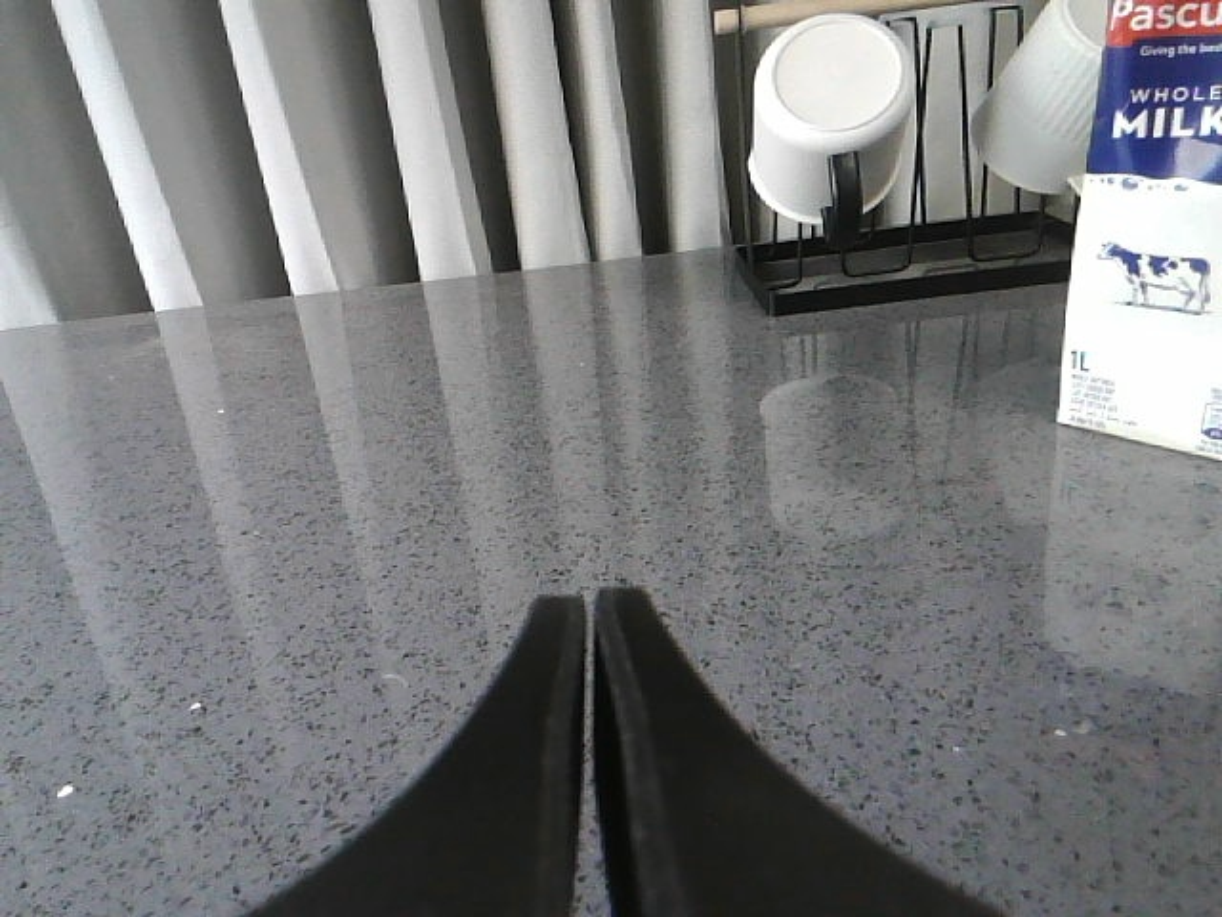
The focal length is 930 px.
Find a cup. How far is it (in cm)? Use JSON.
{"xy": [833, 77], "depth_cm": 52.1}
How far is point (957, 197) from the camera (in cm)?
68.9
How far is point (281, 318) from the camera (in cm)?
71.4
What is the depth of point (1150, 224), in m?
0.35
